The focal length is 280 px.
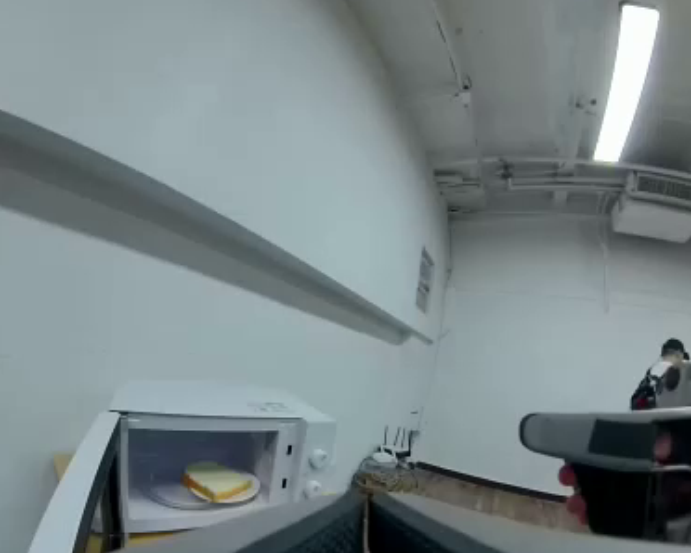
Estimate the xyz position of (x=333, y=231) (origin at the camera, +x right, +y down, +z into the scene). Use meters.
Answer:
(-0.060, -0.227, 1.431)

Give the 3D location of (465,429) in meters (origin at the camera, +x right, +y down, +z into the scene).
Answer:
(1.319, 1.623, 2.561)

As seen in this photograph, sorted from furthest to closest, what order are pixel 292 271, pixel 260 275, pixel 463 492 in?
pixel 463 492
pixel 292 271
pixel 260 275

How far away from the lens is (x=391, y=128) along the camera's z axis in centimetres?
207.1

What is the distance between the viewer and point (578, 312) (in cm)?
248.6

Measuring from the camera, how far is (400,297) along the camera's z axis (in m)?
2.159

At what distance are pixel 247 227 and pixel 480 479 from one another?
125.25 inches

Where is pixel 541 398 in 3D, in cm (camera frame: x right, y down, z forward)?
(205.4, 116.5, 231.8)

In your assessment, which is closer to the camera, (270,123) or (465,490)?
(270,123)

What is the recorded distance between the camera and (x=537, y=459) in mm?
2073

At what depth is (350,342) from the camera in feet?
5.993

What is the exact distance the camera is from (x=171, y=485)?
459 millimetres

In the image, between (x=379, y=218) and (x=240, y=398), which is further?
(x=379, y=218)

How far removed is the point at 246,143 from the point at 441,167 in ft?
7.973

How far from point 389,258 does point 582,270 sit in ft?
8.031

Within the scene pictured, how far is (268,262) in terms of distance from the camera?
1.278 m

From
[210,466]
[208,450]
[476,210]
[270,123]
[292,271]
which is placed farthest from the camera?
[476,210]

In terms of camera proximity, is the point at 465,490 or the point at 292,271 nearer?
the point at 292,271

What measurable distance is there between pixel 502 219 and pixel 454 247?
0.713 meters

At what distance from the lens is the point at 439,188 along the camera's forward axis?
321.0 cm

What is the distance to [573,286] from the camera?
2624 millimetres

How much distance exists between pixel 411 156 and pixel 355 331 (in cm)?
161.0

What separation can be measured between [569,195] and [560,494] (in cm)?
342.8
